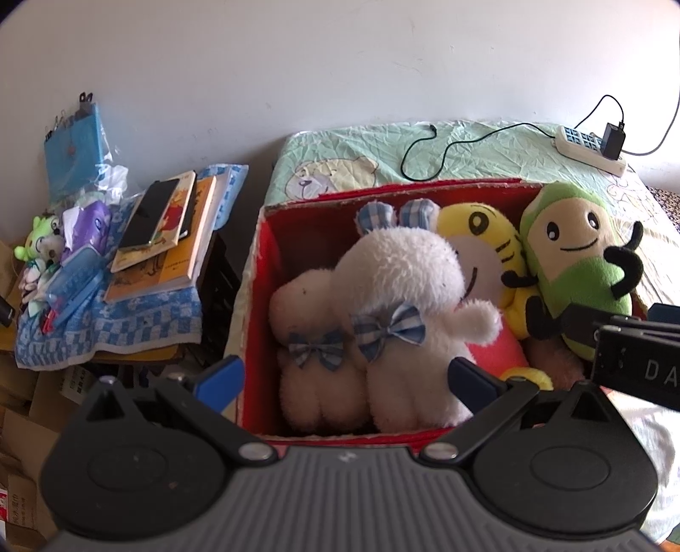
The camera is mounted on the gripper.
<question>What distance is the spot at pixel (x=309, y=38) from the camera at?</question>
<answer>17.3 in</answer>
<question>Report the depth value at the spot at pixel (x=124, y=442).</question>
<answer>2.0 in</answer>
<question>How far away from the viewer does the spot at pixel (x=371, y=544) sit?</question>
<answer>1.4 in</answer>
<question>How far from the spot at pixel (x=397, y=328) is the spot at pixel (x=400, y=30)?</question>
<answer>21.8 in</answer>
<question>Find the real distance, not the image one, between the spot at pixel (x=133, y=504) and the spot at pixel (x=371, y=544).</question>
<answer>1.6 in</answer>
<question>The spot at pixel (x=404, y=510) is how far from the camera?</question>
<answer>1.7 in</answer>
